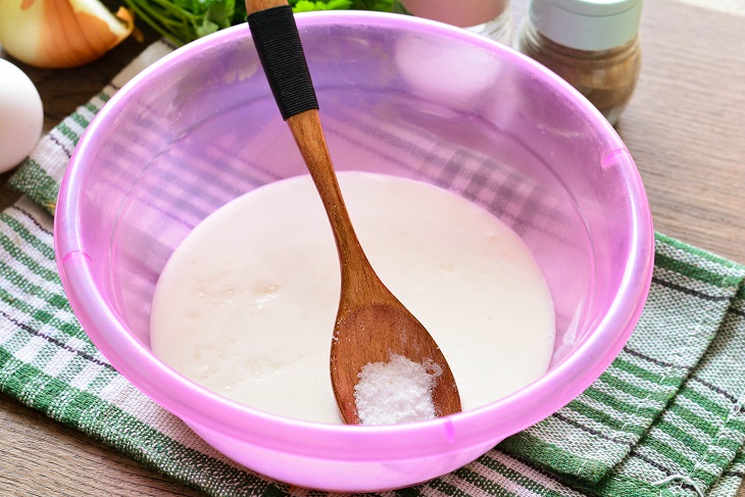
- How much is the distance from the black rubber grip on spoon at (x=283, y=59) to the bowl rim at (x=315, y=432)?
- They're about 150 mm apart.
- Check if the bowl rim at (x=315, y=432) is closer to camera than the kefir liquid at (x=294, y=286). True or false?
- True.
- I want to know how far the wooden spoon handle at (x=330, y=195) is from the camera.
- Maybe 514 mm.
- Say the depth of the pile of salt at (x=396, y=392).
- Maybe 490 mm.
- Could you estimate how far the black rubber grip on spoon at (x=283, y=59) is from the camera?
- That's 505 mm.
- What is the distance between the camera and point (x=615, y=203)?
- It's roughly 508 mm from the lens.
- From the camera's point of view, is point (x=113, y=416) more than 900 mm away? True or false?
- False.
